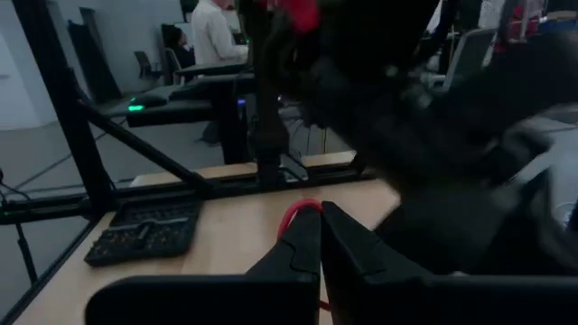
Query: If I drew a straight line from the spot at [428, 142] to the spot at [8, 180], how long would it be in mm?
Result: 3756
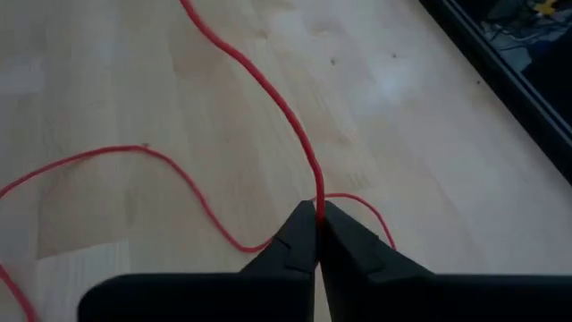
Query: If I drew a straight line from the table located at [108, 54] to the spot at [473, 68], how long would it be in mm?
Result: 349
